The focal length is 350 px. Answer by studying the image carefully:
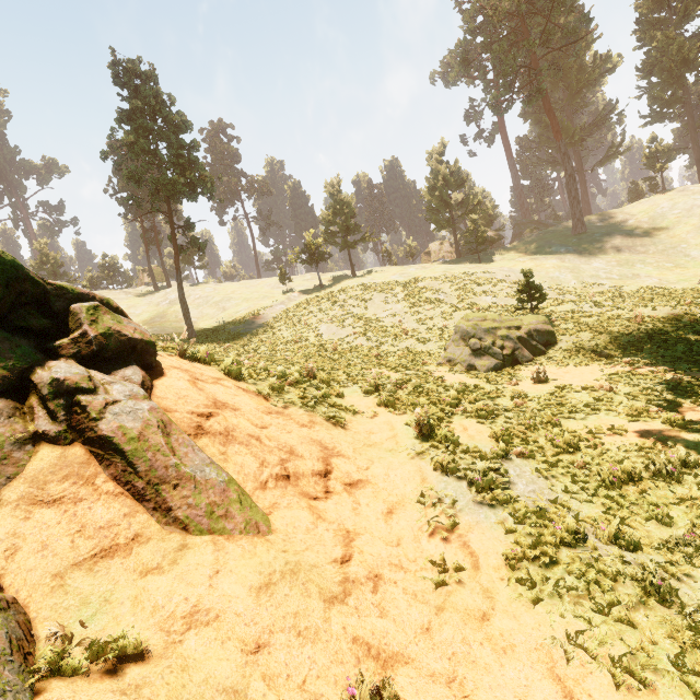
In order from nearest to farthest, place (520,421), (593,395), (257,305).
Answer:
(520,421) < (593,395) < (257,305)

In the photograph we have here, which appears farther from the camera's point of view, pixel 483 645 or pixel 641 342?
pixel 641 342

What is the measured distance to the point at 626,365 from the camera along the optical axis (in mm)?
14844

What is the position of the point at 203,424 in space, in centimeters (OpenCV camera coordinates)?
(-300, 154, 720)

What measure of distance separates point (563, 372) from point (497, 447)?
8.79 meters

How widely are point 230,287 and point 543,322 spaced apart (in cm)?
4614

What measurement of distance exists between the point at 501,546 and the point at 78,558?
264 inches

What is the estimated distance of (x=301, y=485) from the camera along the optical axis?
724 cm

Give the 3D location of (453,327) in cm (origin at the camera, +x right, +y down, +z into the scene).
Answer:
(753, -163, 2550)

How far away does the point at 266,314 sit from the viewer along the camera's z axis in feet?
118

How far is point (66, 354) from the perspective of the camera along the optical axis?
21.7 feet

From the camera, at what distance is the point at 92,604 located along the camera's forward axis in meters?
4.20

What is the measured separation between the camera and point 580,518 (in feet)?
23.7

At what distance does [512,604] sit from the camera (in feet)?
18.0

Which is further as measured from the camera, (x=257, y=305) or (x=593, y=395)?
(x=257, y=305)

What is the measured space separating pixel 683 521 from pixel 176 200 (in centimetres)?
4043

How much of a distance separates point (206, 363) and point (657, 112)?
82423 millimetres

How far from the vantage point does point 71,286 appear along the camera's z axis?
24.1 ft

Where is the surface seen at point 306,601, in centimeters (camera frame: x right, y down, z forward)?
(-59, 345, 481)

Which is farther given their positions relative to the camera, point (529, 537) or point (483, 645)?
point (529, 537)

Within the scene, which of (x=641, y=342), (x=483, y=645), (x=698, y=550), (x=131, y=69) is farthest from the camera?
(x=131, y=69)

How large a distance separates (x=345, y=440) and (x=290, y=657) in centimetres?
541

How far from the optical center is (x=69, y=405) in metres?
5.64
